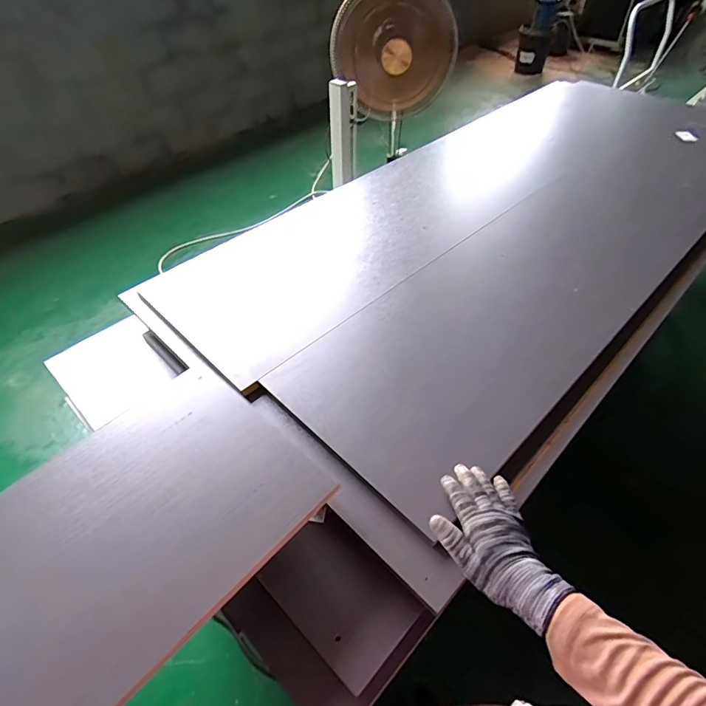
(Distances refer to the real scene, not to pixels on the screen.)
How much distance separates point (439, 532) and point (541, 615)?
0.13 meters

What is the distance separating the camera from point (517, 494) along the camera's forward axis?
643 mm

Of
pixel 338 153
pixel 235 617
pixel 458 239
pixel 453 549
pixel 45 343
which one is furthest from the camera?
pixel 45 343

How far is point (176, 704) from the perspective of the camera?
113.0 centimetres

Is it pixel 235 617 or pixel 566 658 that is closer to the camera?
pixel 566 658

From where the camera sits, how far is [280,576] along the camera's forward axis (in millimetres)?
581

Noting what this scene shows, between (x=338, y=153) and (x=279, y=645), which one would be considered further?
(x=338, y=153)

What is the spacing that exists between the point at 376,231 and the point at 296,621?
76.5 cm

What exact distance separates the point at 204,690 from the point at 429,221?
4.276 feet

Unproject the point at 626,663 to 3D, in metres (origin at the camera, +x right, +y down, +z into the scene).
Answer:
(0.242, 0.275, 0.397)

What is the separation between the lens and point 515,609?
0.47 meters

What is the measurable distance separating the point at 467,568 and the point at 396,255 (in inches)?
24.83

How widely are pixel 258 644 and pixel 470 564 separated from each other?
11.08 inches

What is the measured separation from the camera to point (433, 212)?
105.5cm

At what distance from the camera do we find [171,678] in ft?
3.75

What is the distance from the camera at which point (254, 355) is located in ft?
2.46

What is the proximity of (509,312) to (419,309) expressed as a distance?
0.18m

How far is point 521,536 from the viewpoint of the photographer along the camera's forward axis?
0.51 m

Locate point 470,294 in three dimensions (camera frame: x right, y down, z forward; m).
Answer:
(0.233, -0.117, 0.891)

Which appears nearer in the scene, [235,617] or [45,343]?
[235,617]

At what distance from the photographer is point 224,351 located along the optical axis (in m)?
0.76

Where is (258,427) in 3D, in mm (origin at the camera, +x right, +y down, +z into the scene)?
(-129, 101, 612)

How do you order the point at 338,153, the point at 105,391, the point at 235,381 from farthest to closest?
the point at 338,153
the point at 105,391
the point at 235,381
